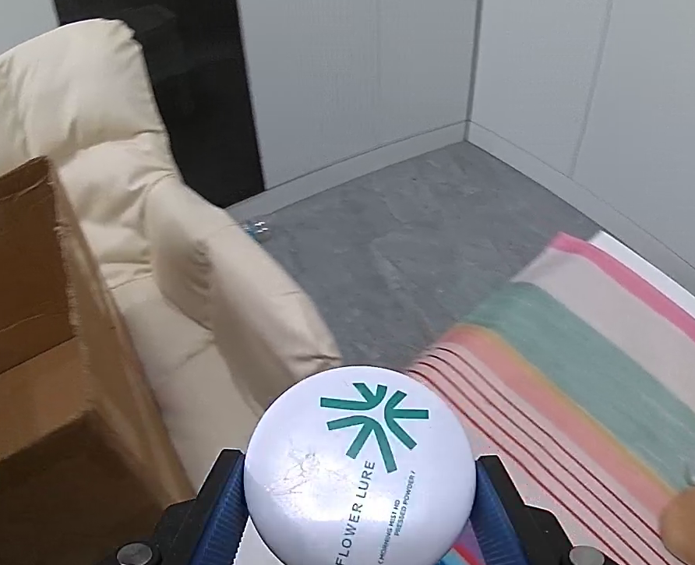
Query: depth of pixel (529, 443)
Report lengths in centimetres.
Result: 33.7 centimetres
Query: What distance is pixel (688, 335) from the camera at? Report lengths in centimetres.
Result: 40.5 centimetres
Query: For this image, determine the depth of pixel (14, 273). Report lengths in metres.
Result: 0.401 metres
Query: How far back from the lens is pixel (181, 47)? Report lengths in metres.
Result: 0.897 metres
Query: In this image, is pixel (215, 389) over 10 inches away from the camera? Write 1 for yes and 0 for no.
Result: 1
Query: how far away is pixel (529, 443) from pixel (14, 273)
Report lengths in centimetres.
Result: 50.0 centimetres
